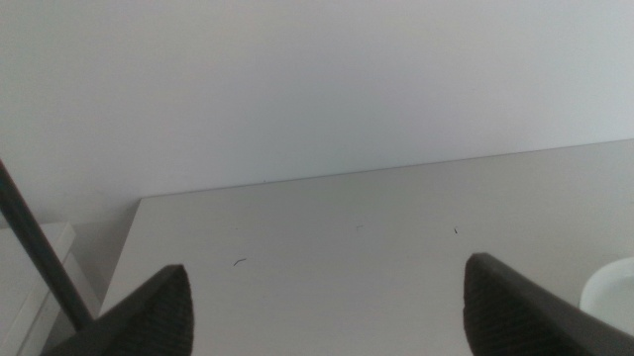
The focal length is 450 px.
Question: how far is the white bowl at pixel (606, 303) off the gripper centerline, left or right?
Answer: right by 280 mm

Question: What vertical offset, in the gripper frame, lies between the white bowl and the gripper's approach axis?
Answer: down by 206 mm

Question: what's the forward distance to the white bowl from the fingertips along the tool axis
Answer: 259 mm

